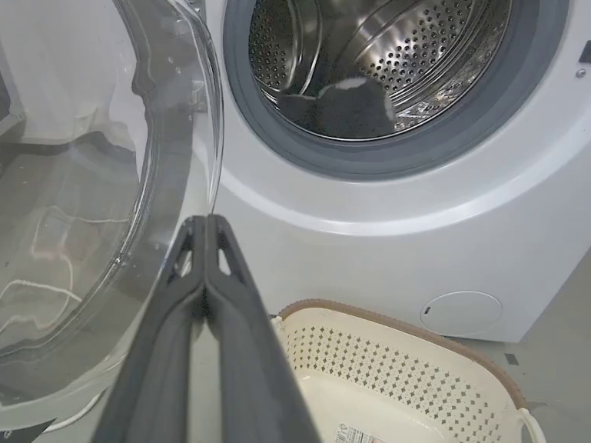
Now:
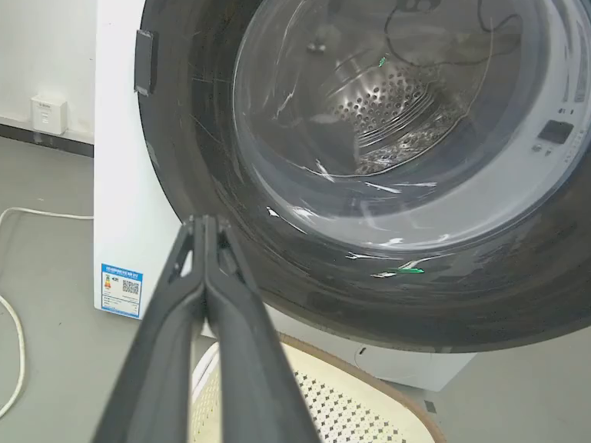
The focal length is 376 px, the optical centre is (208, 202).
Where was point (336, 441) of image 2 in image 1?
[410, 402]
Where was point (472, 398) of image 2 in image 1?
[559, 345]
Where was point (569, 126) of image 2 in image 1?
out of view
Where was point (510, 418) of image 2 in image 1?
out of view
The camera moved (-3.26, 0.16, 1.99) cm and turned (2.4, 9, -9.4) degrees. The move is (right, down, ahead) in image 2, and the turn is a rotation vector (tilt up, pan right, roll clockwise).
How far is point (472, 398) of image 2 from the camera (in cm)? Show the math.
In image 1: (559, 345)
Lens distortion: too large to triangulate
Depth ~ 66.6 cm
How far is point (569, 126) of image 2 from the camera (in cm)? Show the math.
In image 1: out of view, so can't triangulate
Depth ~ 34.8 cm
